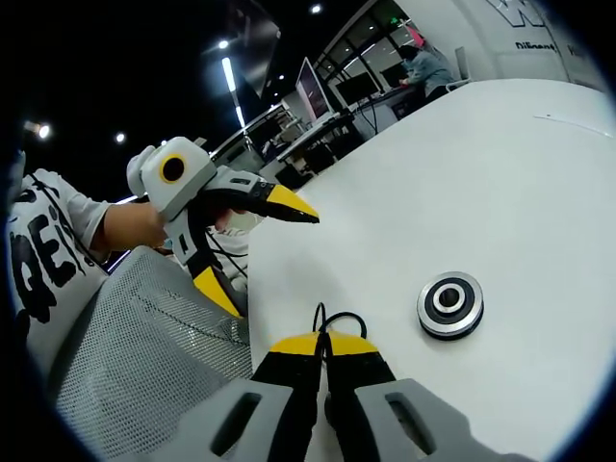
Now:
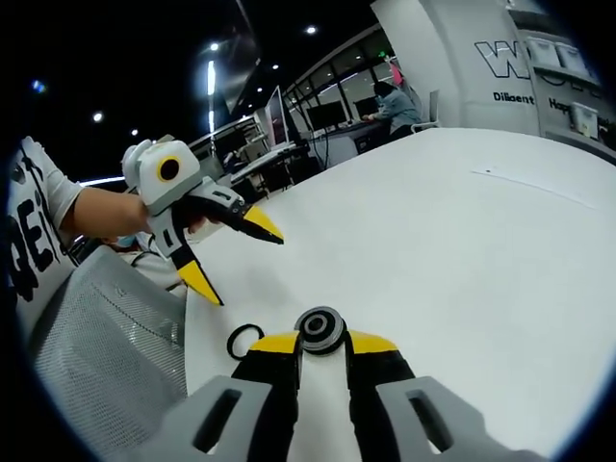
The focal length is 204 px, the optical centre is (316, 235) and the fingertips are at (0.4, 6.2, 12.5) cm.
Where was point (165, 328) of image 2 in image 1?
[223, 327]
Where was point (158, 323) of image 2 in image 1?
[214, 324]
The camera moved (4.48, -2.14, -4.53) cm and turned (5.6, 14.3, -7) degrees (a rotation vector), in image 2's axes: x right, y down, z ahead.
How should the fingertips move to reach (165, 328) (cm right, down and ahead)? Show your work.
Match in image 1: (223, 327)
Lens distortion: too large to triangulate
Depth ≈ 21.4 cm
Right of the camera ≈ -22.4 cm
Down from the camera ≈ 13.8 cm
Offset = (right, down, depth) - fingertips = (-22.4, 13.8, 21.4) - (0.4, 6.2, 12.5) = (-22.8, 7.6, 8.9) cm
Between the fingers? no
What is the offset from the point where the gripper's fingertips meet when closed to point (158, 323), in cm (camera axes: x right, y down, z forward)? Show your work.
Match in image 1: (214, 324)
Lens distortion: too large to triangulate
Depth ≈ 21.0 cm
Right of the camera ≈ -23.4 cm
Down from the camera ≈ 13.1 cm
Offset = (right, down, depth) - fingertips = (-23.4, 13.1, 21.0) - (0.4, 6.2, 12.5) = (-23.8, 6.9, 8.5) cm
Between the fingers? no
